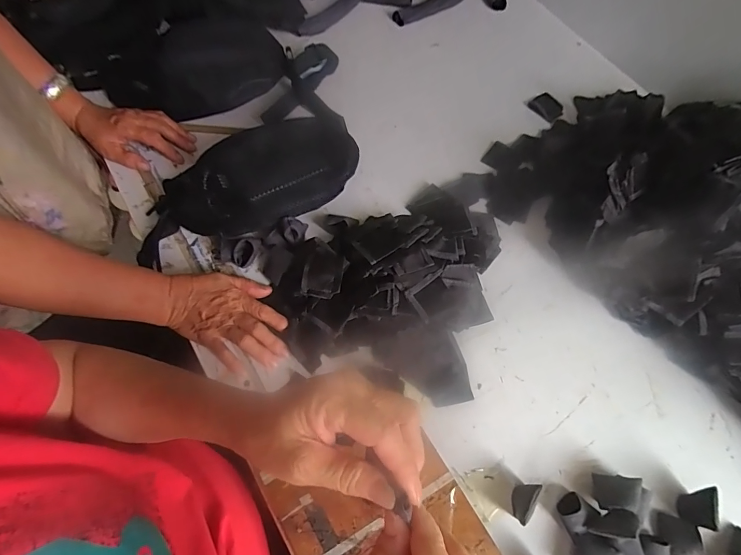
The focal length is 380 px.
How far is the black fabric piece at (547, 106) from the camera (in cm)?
65.8
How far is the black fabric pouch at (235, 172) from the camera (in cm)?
53.4
